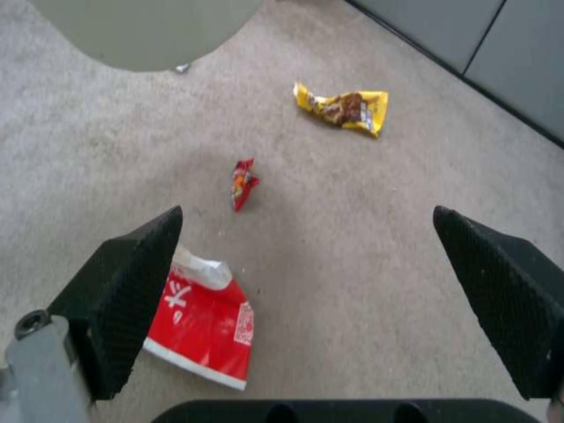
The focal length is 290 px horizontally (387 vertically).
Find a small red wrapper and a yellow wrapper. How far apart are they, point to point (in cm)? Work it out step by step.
Small red wrapper: at (244, 180), depth: about 42.7 cm
Yellow wrapper: at (359, 109), depth: about 60.0 cm
Gap across the image: about 25.2 cm
Depth gap = 60.0 - 42.7 = 17.3 cm
Total distance = sqrt(gap across the image^2 + depth gap^2) = sqrt(25.2^2 + 17.3^2) = 30.6 cm
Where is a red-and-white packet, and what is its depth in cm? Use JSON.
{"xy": [200, 331], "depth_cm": 28.8}
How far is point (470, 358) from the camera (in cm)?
38.4
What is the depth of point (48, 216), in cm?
33.4
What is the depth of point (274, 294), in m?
0.36
